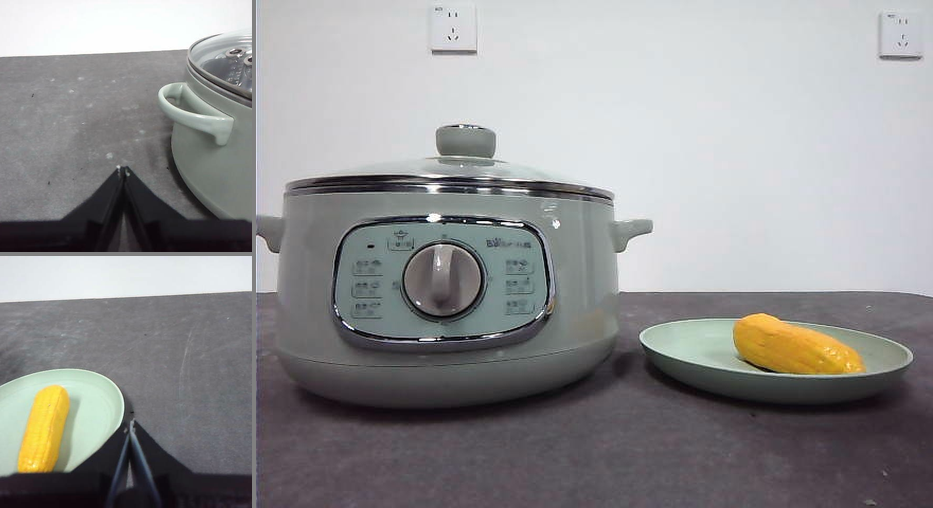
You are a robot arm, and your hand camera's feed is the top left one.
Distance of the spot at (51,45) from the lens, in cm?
Around 70.7 centimetres.

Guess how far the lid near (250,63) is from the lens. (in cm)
Depth: 30.2 centimetres.

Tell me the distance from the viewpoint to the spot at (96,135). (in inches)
Approximately 14.5 inches.

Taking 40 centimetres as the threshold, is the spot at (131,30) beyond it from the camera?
Yes.

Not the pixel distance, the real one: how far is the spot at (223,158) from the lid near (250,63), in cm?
17.0 centimetres

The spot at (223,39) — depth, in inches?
12.0 inches or so.

